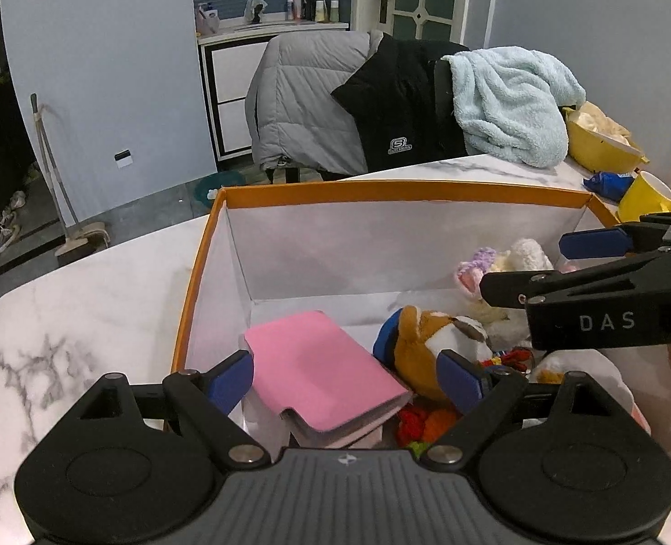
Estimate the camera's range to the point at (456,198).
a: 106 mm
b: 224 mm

b: 224 mm

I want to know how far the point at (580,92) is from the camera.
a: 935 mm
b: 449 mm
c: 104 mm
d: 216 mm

b: 449 mm

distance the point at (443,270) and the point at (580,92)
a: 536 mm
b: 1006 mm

a: 536 mm

